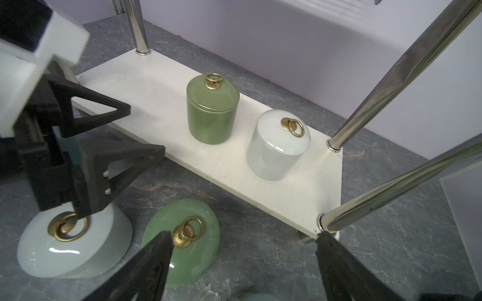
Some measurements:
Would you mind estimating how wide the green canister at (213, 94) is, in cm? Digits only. 6.9
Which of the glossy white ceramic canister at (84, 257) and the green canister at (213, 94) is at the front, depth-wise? glossy white ceramic canister
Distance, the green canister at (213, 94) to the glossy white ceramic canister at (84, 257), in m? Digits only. 0.207
